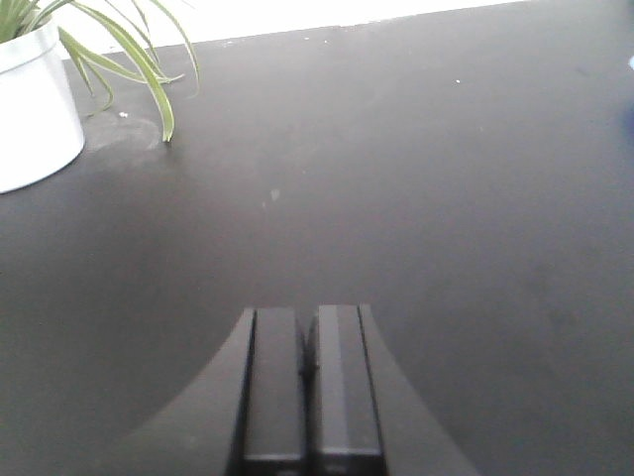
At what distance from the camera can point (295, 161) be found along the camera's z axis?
447mm

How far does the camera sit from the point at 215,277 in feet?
1.098

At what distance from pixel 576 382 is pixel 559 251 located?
0.098m

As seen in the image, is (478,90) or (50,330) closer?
(50,330)

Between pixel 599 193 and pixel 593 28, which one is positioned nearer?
pixel 599 193

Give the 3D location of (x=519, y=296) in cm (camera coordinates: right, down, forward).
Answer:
(12.6, 4.7, 29.1)

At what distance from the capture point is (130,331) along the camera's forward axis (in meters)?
0.302

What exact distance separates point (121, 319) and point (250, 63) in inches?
17.94

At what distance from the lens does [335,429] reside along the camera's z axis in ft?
0.263

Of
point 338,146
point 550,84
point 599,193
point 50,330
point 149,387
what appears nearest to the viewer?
point 149,387

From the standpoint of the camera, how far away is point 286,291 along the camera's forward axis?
31.6 cm

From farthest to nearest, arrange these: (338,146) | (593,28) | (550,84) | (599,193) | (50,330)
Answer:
(593,28) > (550,84) > (338,146) > (599,193) > (50,330)

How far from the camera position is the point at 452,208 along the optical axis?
1.194 feet

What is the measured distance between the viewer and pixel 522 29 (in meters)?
0.657

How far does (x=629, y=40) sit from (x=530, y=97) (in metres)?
0.215

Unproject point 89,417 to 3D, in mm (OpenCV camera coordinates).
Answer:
(-114, 105, 257)

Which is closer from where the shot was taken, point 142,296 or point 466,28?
point 142,296

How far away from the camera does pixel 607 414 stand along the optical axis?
0.751 ft

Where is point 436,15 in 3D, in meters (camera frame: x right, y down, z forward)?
(0.197, -0.307, 0.746)

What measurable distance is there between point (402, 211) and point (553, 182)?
0.117 m

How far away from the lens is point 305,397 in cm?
9.1

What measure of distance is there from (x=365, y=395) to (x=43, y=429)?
23.4 cm

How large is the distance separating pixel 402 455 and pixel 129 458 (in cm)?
3.8
